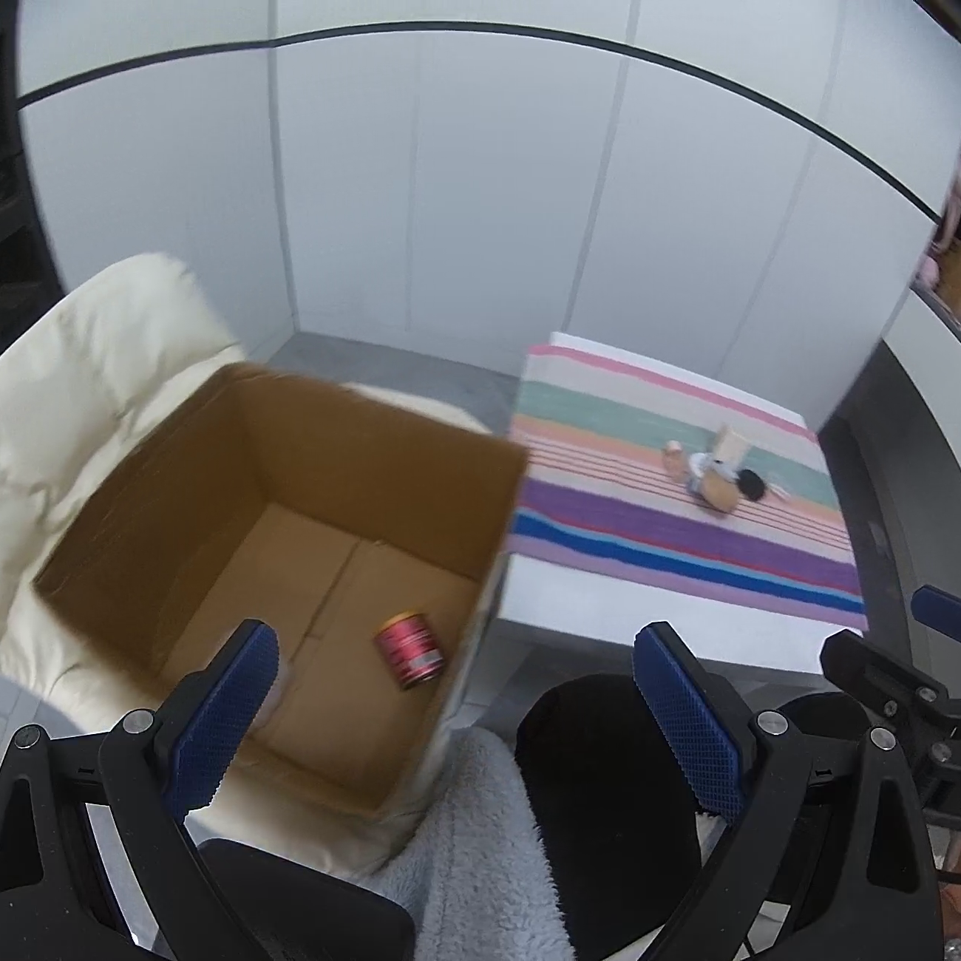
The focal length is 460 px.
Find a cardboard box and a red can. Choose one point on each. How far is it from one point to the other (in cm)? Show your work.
Cardboard box: pixel (302, 505), depth ≈ 51.1 cm
Red can: pixel (413, 655), depth ≈ 39.3 cm
Difference in the image plane ≈ 19.4 cm
Depth difference = 51.1 - 39.3 = 11.8 cm
Distance = √(difference in the image plane² + depth difference²) = √(19.4² + 11.8²) = 22.7 cm
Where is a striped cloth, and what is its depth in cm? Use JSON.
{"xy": [598, 505], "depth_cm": 52.5}
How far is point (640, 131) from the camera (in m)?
0.692
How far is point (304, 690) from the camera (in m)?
0.399
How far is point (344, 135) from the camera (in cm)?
87.2
